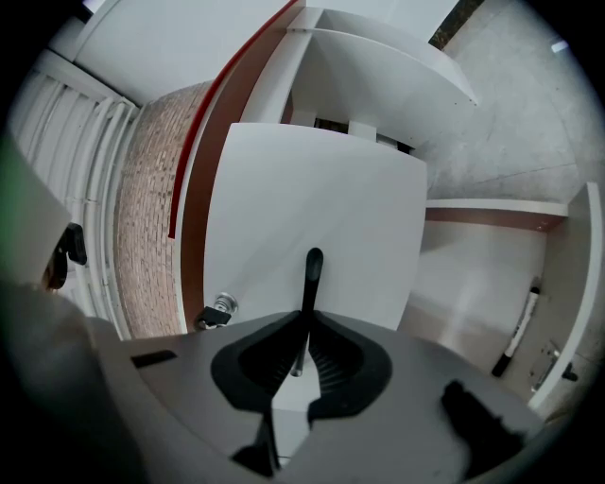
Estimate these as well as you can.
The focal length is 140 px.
The key lock at column 219, row 307: less than 300 mm from camera? Yes.
How far does the spot at column 255, row 301 lie from the point of view of this shot? Close to 114 mm.
the spot at column 220, row 301 vs the spot at column 216, row 120, which is further away It's the spot at column 216, row 120.
What's the depth of the spot at column 185, row 147 in this frame? Somewhere near 136 mm.
Checking: how far is the spot at column 362, row 137 from the spot at column 212, row 131? They're about 693 mm apart.
What margin of depth does the spot at column 362, row 137 have over the spot at column 197, row 192? Around 420 mm deeper.
In this picture, how far from the camera is the spot at column 212, row 131? 156 mm or so.
